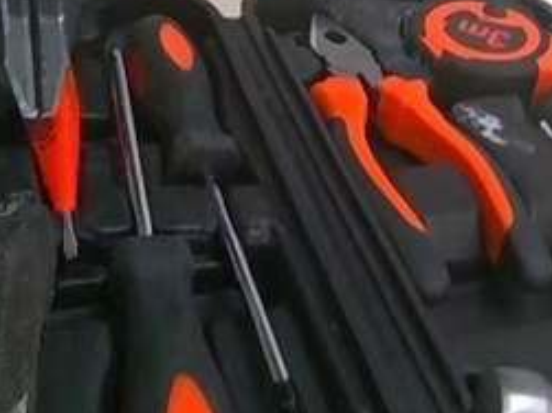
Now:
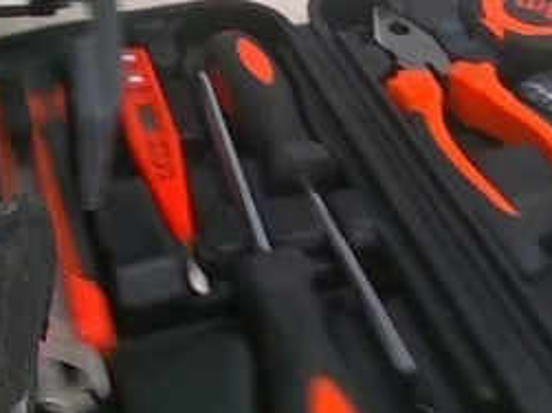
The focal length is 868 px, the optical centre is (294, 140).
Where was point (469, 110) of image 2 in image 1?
[394, 125]
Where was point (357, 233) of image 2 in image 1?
[252, 231]
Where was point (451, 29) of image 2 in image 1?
[389, 44]
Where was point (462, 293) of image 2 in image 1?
[355, 305]
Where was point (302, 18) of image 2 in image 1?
[234, 12]
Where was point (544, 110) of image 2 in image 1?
[472, 134]
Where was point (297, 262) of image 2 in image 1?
[180, 252]
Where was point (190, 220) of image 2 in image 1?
[74, 199]
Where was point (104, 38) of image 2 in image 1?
moved
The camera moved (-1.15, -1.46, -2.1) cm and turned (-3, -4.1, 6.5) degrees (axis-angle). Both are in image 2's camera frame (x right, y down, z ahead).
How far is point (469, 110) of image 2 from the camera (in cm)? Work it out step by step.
Same point in image 1: (394, 125)
Lens distortion: small
Corrected for the turn = (394, 125) rotated by (3, 4.1, -6.5) degrees = (453, 64)
Shift in y = 64 - 110 = -46 px
Pixels from centre = 64 - 140 = -76 px
Depth = (focal length · move down - pixels from centre · move ahead) / shift = (868 · (-1.46) - (-76) · (-2.1)) / (-46) = (-1267.28 - 159.6) / (-46) = -1426.88 / (-46) = 31.0 cm
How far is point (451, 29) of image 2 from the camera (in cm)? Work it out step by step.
Same point in image 1: (389, 44)
Lens distortion: small
Corrected for the turn = (389, 44) rotated by (3, 4.1, -6.5) degrees = (439, -17)
Shift in y = -17 - 29 = -46 px
Pixels from centre = -17 - 140 = -157 px
Depth = (focal length · move down - pixels from centre · move ahead) / shift = (868 · (-1.46) - (-157) · (-2.1)) / (-46) = (-1267.28 - 329.7) / (-46) = -1596.98 / (-46) = 34.7 cm
